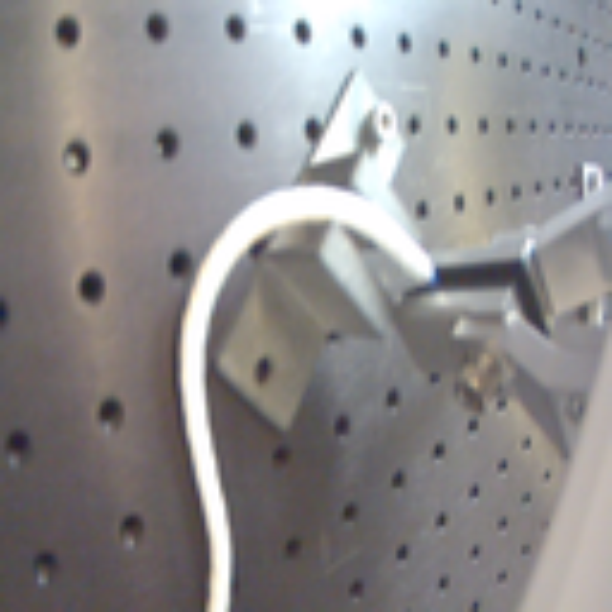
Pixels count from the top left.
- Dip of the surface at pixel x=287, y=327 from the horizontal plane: 1 deg
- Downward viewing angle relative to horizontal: 53 deg
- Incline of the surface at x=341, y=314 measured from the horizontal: 89 deg
